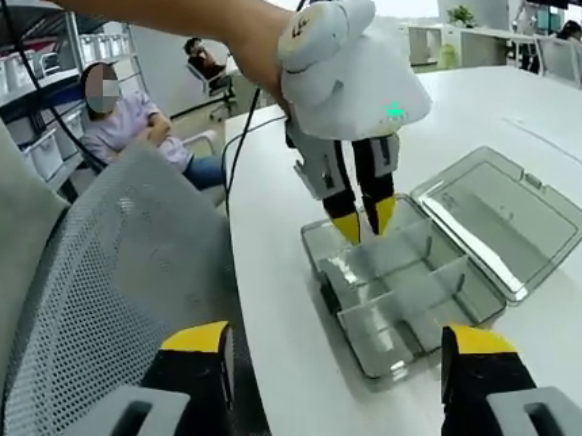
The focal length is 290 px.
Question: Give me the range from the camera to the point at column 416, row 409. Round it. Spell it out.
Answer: sixteen centimetres

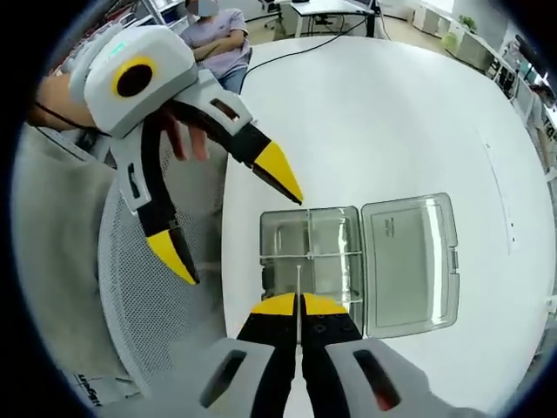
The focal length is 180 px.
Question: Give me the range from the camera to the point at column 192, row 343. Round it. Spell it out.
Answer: twenty-one centimetres

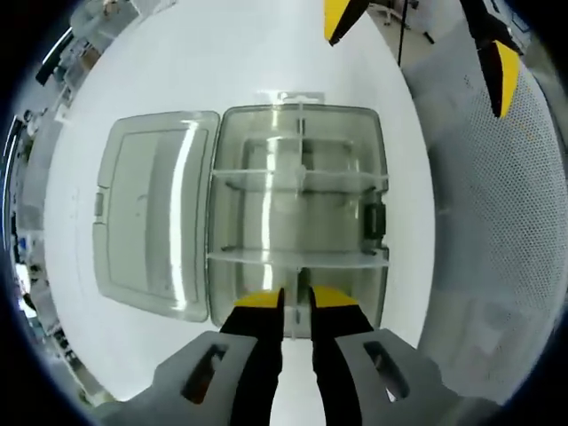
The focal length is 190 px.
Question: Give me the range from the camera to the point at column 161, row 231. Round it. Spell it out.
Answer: twelve centimetres

